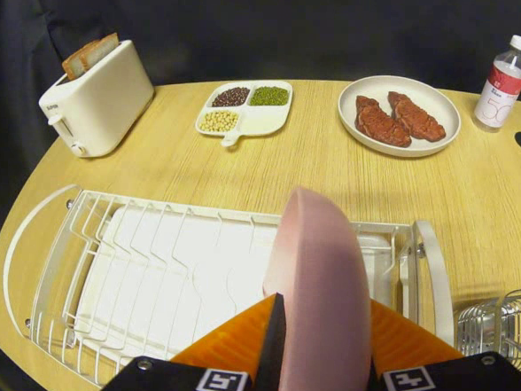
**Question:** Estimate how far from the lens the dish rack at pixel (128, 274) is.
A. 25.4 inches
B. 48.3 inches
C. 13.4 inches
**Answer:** C.

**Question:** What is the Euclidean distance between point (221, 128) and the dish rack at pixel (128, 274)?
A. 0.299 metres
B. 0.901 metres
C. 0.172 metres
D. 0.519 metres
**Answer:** A.

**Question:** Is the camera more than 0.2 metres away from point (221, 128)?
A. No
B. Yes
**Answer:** B.

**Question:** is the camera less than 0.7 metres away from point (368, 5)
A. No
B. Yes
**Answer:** B.

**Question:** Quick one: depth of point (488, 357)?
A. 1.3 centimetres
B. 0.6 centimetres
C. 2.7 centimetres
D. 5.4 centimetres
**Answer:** D.

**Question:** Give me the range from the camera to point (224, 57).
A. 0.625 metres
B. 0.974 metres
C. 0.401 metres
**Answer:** A.

